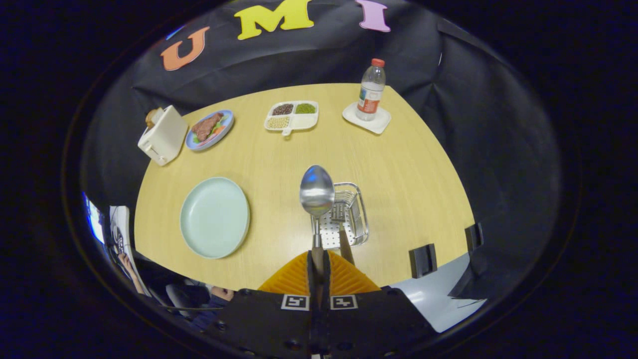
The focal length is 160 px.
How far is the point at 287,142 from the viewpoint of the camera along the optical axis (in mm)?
412

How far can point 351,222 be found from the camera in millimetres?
294

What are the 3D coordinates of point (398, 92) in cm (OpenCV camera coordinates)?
(42.4, -58.2, 68.9)

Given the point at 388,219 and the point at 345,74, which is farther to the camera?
the point at 345,74

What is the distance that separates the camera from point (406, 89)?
656mm

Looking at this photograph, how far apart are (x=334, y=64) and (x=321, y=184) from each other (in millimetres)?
763

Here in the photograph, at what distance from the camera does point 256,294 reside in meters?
0.06

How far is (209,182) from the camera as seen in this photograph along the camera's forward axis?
0.32 m

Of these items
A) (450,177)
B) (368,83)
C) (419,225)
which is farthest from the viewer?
(450,177)

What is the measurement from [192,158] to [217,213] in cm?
27.2

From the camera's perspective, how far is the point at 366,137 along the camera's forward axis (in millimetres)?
413

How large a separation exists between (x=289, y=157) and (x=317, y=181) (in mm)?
246

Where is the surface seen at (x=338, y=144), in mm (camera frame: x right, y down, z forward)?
(39, -112, 403)

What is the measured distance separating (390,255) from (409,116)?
1.649 feet

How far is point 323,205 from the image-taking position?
159mm

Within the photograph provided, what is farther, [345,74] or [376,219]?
[345,74]

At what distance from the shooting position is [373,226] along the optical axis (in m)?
0.29

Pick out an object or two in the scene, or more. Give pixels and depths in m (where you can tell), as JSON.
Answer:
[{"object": "divided white tray", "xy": [292, 115], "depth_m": 0.440}, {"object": "wire cutlery holder", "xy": [360, 219]}, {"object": "table", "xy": [408, 169], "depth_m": 0.362}, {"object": "pale green plate", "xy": [215, 217], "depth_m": 0.297}, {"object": "white toaster", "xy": [161, 136]}, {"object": "metal spoon", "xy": [316, 191], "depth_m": 0.159}]
